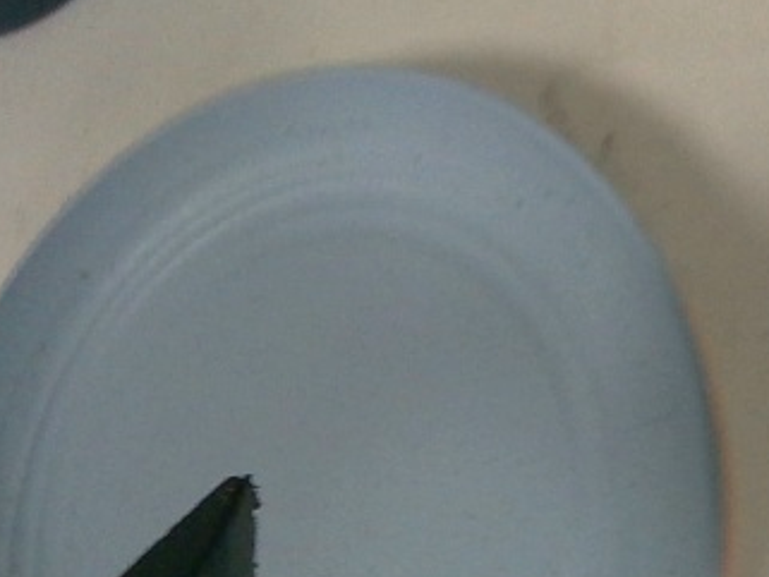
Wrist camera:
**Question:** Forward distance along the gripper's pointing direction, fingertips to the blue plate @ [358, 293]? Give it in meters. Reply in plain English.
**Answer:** The along-axis distance from the fingertips to the blue plate @ [358, 293] works out to 0.153 meters.

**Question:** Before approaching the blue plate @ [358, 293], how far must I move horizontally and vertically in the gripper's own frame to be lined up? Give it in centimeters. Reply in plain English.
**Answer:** To center the blue plate @ [358, 293] on the tool axis, the gripper moves 4.8 centimeters to the left and 7.0 centimeters down.

